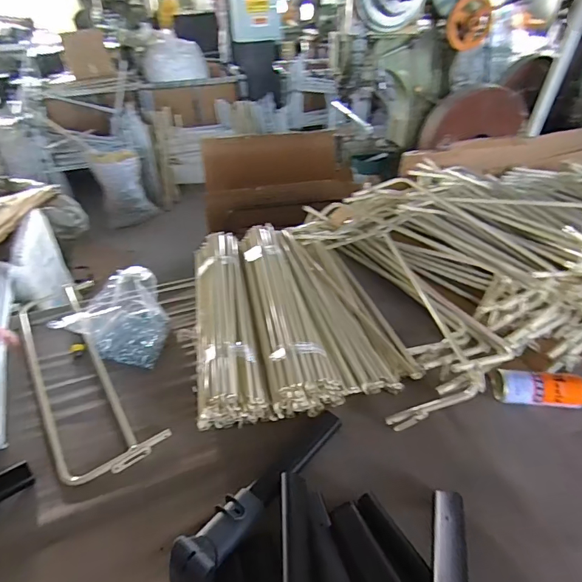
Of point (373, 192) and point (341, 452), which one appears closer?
point (341, 452)

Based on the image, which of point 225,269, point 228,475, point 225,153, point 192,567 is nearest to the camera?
point 192,567

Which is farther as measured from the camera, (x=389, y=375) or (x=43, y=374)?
(x=43, y=374)

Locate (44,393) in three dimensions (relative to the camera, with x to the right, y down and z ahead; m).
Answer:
(-0.550, 0.230, 0.970)

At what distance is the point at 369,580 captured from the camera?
1.955 feet

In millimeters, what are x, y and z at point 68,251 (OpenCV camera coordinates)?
(-1085, -194, 2113)

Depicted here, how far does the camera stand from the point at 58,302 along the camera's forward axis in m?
1.551

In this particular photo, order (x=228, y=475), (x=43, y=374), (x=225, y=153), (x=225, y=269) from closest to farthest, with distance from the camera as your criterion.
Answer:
(x=228, y=475) → (x=43, y=374) → (x=225, y=269) → (x=225, y=153)

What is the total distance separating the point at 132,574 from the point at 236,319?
535mm

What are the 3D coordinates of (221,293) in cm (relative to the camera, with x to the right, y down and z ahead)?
(-17.8, 0.5, 110.7)

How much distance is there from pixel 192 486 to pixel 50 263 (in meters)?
1.231

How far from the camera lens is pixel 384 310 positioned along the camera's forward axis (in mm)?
1234

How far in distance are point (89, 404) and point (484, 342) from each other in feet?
2.924

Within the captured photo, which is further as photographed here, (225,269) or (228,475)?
(225,269)

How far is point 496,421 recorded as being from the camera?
0.826 meters

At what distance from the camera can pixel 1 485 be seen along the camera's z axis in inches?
30.85

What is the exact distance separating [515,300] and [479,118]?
0.927 metres

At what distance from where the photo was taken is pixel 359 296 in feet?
3.774

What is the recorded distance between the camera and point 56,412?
0.919 meters

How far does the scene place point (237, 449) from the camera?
2.742ft

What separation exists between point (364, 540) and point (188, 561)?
0.835 ft

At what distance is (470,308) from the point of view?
1089 millimetres

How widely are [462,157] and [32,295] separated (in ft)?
5.342
